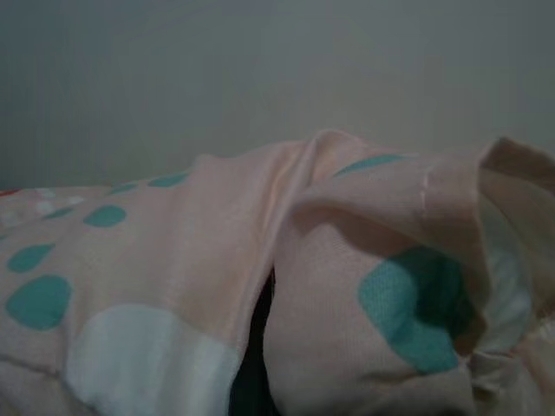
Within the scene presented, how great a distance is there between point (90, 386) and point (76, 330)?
1.2cm

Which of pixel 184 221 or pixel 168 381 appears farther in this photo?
pixel 184 221

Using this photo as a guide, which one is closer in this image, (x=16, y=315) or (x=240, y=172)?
(x=16, y=315)

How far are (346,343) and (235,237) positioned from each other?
4.1 cm

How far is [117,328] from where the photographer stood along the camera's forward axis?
7.4cm

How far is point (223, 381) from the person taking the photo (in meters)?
0.069

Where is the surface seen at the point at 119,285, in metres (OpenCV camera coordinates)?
(-0.037, 0.019, 0.081)

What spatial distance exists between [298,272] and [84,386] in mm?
49

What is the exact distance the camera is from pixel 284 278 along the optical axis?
0.075m

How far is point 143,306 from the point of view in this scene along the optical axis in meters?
0.077

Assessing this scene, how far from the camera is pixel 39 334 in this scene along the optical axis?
7.7cm

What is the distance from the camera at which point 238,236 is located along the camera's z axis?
92 mm

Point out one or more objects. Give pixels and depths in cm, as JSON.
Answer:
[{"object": "pink cloth", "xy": [347, 286], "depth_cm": 6.5}]

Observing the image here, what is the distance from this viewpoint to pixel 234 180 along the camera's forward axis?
0.104m

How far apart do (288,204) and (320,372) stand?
0.137 ft

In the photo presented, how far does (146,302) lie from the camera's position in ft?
0.253

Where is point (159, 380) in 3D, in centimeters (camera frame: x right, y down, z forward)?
(-2.3, 3.5, 6.9)
